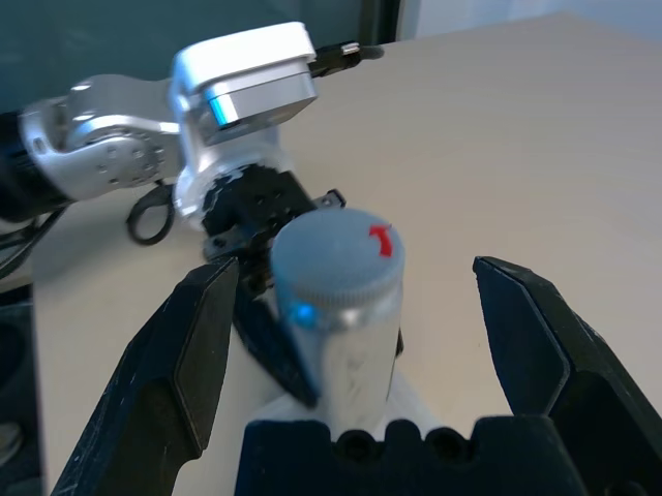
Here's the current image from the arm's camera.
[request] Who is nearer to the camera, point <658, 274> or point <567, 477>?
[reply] point <567, 477>
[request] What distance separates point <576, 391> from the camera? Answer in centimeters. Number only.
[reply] 7.6
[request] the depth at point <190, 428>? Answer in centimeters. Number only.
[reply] 8.7
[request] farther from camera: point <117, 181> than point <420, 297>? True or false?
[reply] false
